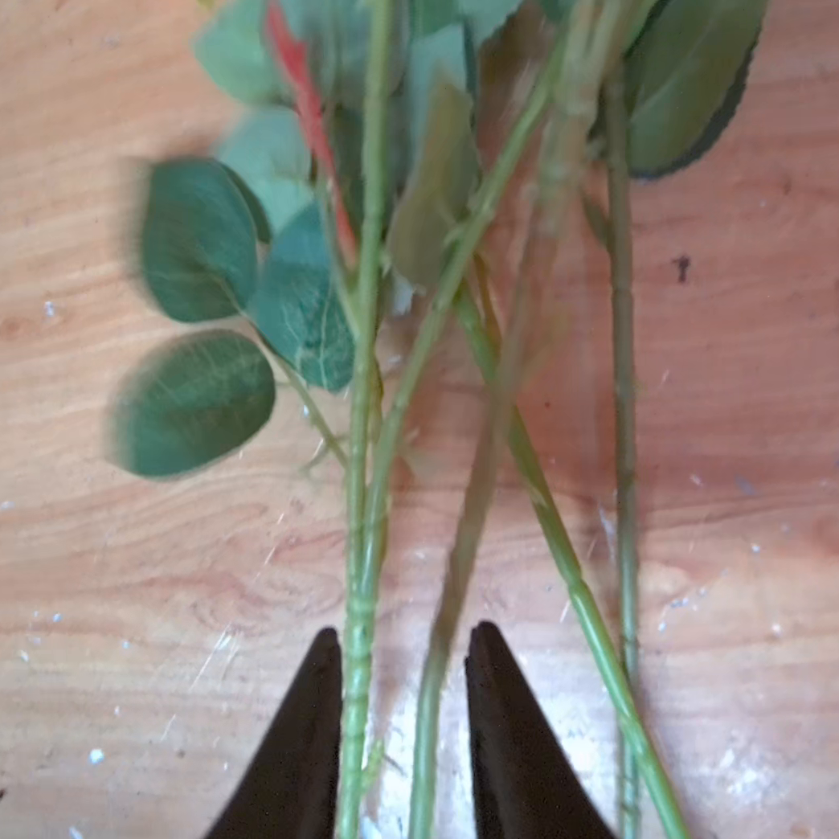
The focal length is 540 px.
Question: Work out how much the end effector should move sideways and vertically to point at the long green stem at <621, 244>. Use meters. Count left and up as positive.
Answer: (-0.051, 0.051)

